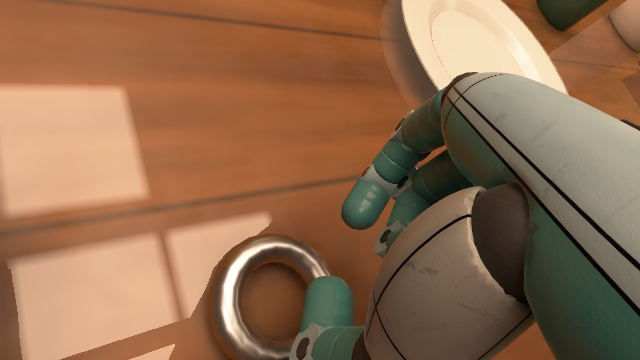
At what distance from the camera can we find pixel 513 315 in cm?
8.3

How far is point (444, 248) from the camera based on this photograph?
8.7 centimetres

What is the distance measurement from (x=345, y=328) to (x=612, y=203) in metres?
0.10

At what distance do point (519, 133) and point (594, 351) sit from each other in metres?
0.05

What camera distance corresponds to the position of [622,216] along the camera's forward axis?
62 millimetres

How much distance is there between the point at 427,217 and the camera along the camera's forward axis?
0.10m

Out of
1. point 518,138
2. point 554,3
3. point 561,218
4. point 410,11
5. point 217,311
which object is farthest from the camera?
point 554,3

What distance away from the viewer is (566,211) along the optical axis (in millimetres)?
69

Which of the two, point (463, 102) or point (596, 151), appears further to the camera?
point (463, 102)

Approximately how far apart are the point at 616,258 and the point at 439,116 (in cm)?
9.7

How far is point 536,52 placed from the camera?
19.35 inches

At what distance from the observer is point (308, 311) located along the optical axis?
15.8 centimetres

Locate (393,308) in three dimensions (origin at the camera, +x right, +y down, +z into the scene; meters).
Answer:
(0.018, 0.031, 0.096)

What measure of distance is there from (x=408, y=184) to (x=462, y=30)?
1.078ft

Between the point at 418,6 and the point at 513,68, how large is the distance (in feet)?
0.53

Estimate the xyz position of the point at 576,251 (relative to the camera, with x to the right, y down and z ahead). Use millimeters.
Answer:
(42, 12, 65)

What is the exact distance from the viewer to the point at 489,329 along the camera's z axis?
0.279 ft

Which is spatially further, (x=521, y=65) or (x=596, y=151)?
(x=521, y=65)

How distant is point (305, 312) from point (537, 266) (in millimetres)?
106

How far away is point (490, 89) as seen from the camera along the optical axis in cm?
11.3

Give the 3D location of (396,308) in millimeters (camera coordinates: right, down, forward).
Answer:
(18, 31, 95)

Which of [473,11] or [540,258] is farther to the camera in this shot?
[473,11]

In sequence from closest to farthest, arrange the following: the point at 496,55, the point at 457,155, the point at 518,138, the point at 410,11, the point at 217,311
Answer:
the point at 518,138 → the point at 457,155 → the point at 217,311 → the point at 410,11 → the point at 496,55
